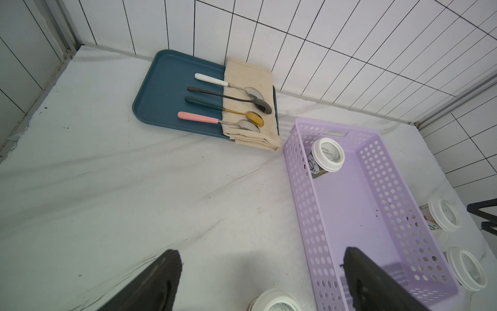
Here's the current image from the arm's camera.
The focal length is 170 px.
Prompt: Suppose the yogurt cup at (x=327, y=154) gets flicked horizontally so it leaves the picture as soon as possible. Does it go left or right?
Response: right

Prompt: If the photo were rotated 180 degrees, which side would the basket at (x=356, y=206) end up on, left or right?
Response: left

